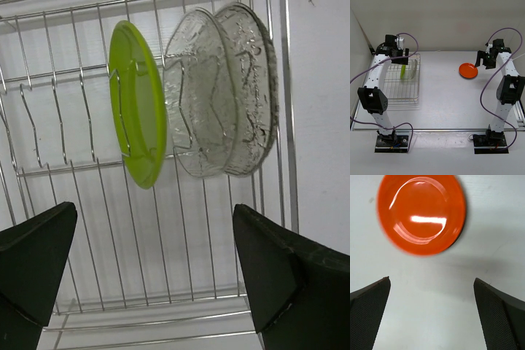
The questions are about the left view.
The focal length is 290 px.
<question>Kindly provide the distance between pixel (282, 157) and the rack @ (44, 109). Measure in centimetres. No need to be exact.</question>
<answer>About 30 centimetres.</answer>
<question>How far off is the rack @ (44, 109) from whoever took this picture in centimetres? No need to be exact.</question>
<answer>About 34 centimetres.</answer>
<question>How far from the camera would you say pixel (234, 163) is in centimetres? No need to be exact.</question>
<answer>About 25 centimetres.</answer>
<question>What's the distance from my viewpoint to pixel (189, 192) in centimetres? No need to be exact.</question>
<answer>About 36 centimetres.</answer>
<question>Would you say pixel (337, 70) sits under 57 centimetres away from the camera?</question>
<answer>Yes.</answer>
